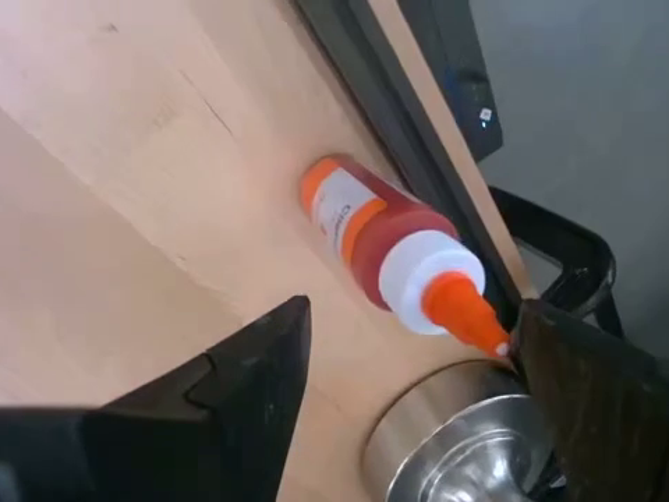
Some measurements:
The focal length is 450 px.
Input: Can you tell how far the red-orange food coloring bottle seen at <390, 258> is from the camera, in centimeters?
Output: 13.1 cm
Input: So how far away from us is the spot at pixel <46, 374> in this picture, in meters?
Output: 0.204 m
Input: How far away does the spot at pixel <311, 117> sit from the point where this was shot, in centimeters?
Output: 19.3 cm
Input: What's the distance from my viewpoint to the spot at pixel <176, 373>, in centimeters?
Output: 6.8 cm
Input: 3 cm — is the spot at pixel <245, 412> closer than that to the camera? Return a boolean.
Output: false
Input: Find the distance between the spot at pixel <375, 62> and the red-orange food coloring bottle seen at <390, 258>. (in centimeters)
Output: 8.7 cm
